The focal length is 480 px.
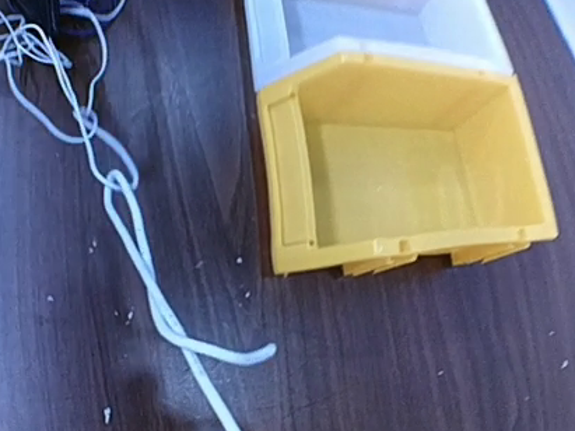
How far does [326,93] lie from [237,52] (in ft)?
0.292

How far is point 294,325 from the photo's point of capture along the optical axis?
0.293 metres

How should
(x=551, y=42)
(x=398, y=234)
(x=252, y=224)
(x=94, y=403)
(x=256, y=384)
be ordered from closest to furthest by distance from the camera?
(x=94, y=403), (x=256, y=384), (x=252, y=224), (x=398, y=234), (x=551, y=42)

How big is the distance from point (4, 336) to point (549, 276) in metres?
0.413

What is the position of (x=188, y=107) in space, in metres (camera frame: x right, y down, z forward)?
(-0.067, -0.074, 0.314)

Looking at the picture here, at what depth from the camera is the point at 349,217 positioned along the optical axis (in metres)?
0.321

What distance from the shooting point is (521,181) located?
29.8 centimetres

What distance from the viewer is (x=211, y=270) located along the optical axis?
11.33 inches

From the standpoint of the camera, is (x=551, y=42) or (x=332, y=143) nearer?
(x=332, y=143)

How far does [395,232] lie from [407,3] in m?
0.210

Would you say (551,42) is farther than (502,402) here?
Yes

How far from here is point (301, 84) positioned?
28.0cm

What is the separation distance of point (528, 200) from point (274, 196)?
6.67 inches

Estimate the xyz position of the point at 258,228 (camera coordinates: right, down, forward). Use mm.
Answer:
(-19, 8, 304)

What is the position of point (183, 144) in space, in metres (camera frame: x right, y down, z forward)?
(-0.068, -0.047, 0.306)

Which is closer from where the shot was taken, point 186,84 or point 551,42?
point 186,84

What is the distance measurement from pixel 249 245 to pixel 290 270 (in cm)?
4.4

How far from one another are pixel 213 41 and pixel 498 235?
240mm

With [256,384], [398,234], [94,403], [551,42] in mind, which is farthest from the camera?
[551,42]

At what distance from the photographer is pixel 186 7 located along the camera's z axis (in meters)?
0.339

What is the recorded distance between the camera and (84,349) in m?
0.252

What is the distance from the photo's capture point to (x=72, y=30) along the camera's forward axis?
0.306 m

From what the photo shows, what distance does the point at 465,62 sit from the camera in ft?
0.969
